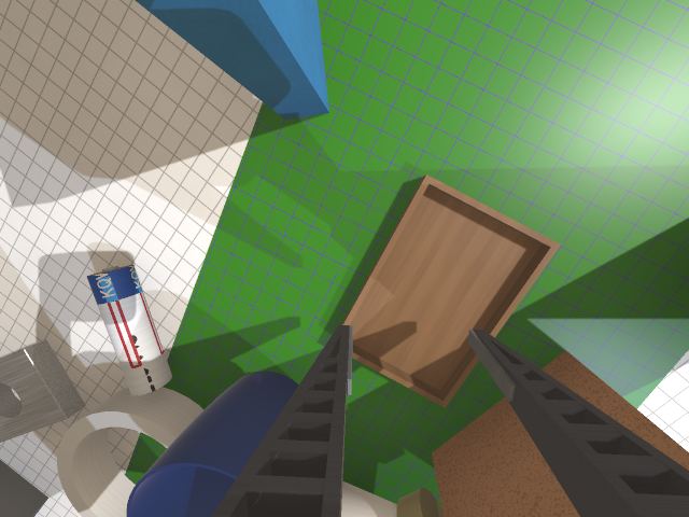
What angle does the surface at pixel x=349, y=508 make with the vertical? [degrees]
~6°
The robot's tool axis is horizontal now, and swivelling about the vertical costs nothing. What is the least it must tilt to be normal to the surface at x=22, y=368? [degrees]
~90°
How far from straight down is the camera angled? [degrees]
~13°
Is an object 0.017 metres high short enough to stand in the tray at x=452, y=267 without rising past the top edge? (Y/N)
N
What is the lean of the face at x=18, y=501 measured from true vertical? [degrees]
~0°
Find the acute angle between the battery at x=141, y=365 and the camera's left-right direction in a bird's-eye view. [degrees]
~77°
